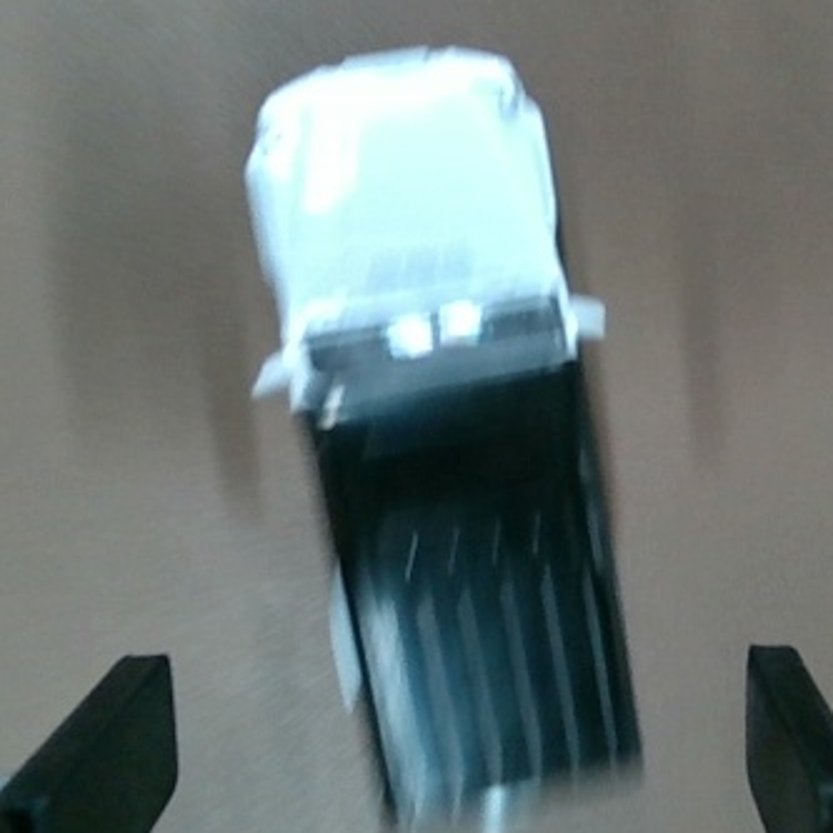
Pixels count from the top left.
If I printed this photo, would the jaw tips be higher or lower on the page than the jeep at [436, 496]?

lower

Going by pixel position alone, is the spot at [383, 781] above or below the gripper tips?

below

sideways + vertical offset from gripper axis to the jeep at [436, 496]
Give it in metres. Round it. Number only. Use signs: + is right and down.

[0.00, -0.03]

